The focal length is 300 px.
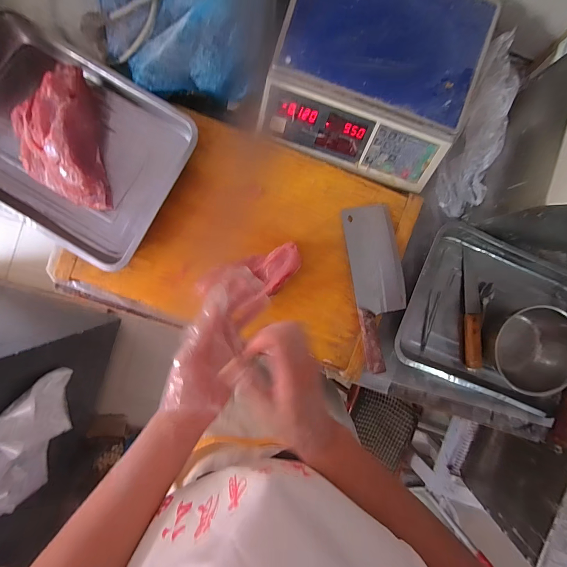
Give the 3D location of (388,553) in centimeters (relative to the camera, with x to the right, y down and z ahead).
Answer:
(8.6, 22.1, 24.7)

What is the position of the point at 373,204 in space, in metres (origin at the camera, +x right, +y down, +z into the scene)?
(0.168, -0.149, 0.565)

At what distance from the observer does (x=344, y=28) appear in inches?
18.91

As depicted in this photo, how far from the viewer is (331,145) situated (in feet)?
1.813

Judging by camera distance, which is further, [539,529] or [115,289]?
[539,529]

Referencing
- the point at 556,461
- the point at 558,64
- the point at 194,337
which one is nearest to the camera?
the point at 194,337

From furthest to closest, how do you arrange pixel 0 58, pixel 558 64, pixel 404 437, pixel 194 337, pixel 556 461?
pixel 404 437, pixel 556 461, pixel 0 58, pixel 558 64, pixel 194 337

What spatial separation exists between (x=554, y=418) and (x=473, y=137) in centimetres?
59.3

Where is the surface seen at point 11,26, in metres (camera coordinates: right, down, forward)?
(-0.453, -0.428, 0.502)

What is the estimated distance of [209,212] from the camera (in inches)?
21.68

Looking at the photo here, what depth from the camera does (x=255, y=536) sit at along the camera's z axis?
20.9cm

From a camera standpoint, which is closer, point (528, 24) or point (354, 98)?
point (354, 98)

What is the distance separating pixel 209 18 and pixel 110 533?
0.658 meters

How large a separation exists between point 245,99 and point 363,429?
1035mm

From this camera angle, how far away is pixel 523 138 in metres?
0.542

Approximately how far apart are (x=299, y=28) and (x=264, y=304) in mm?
438

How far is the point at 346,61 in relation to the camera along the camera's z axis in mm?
482

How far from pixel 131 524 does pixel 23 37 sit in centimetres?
75.8

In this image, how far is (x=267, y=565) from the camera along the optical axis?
18.5 centimetres

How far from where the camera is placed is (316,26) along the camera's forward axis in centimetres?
47.9

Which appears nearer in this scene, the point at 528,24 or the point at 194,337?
the point at 194,337

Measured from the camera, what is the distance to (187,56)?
1.549 feet

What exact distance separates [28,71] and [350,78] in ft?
1.862
